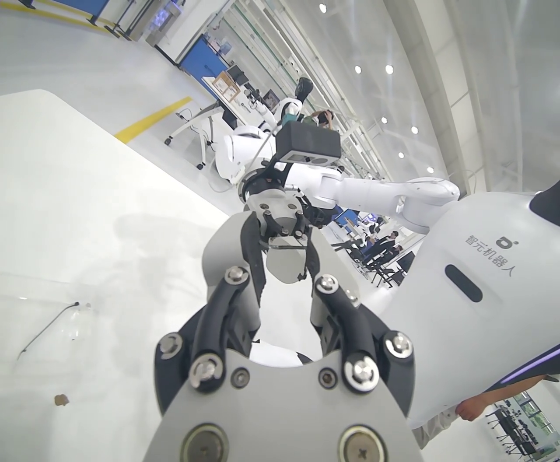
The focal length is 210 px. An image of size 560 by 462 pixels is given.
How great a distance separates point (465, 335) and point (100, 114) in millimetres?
2437

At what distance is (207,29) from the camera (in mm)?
4123

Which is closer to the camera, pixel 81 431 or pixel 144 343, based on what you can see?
pixel 81 431

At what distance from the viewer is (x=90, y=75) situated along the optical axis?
1.80 m

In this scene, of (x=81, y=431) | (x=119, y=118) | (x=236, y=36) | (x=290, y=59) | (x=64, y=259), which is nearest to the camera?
(x=81, y=431)

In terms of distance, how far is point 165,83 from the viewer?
3.31 m

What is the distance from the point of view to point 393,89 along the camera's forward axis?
15.440 feet

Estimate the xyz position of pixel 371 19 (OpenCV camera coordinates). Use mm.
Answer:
(1710, -4202, 3823)

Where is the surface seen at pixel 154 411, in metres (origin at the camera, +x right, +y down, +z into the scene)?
(-0.163, 0.224, 0.243)

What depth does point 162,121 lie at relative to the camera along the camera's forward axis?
2.35 m

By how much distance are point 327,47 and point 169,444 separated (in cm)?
635.8

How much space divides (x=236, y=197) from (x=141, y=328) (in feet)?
7.74

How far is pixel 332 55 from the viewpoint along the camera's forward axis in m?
4.72

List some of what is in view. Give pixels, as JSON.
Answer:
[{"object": "zip tie", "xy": [285, 248]}]

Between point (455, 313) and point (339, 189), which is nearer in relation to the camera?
point (455, 313)

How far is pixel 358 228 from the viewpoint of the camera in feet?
17.00

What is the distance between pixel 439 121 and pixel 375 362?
20.562 ft

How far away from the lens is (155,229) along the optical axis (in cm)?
44.5
